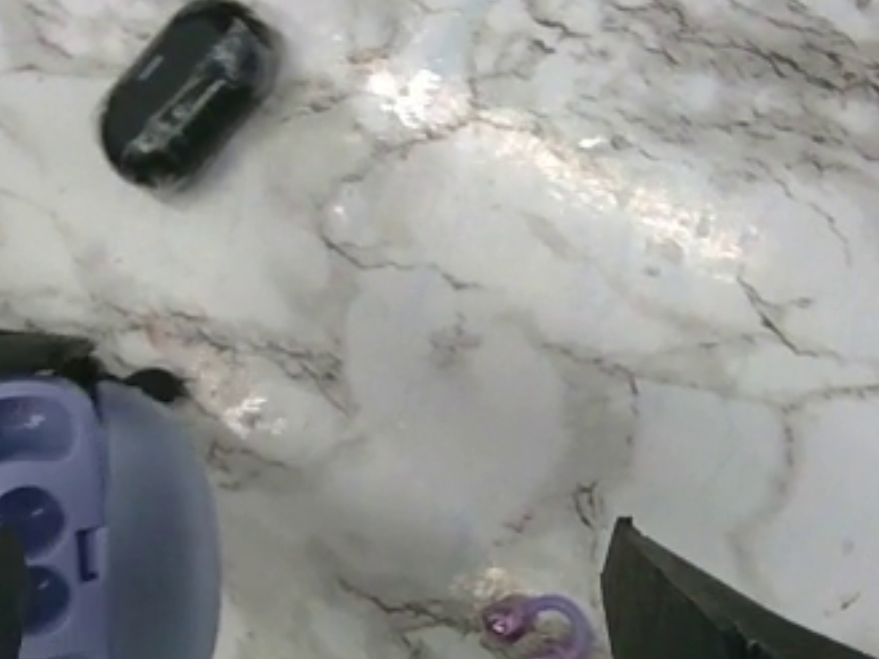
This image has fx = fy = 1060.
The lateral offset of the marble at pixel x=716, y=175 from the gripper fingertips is 105 millimetres right.
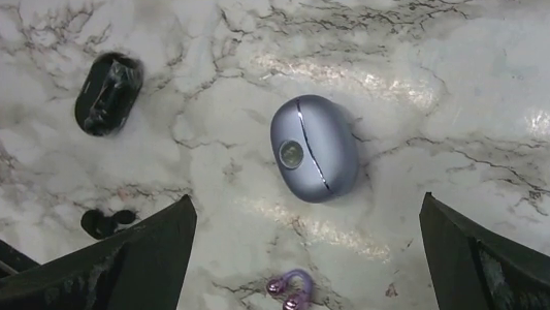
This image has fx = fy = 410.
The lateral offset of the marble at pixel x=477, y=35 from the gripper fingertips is 91 millimetres right.
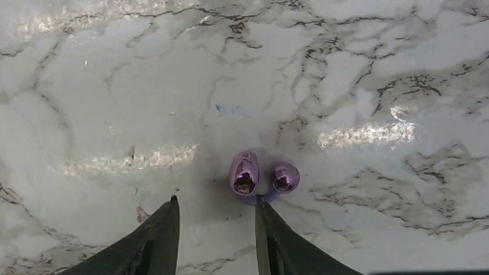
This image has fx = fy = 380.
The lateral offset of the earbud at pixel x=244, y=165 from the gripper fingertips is 12 millimetres right.
